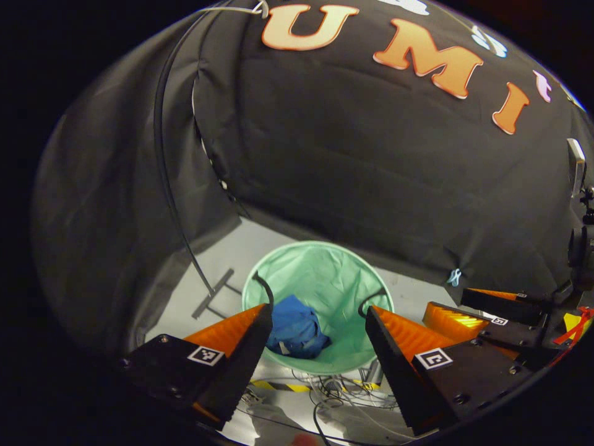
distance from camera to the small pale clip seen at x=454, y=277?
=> 0.436 metres.
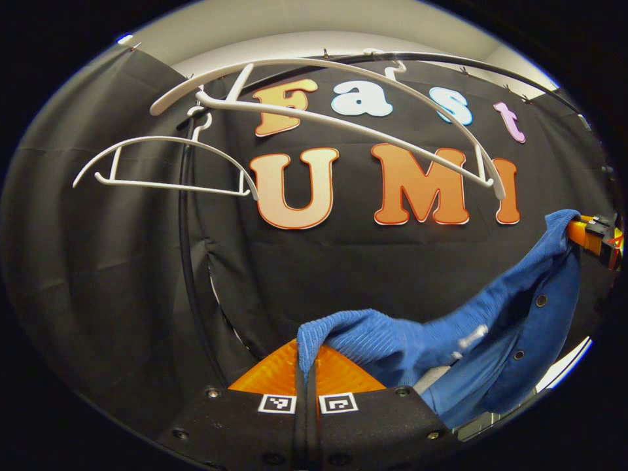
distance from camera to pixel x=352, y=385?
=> 0.077 metres.
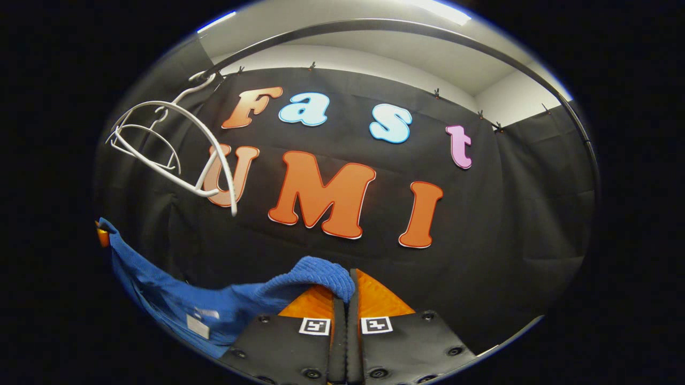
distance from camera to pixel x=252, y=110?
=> 0.679 metres.
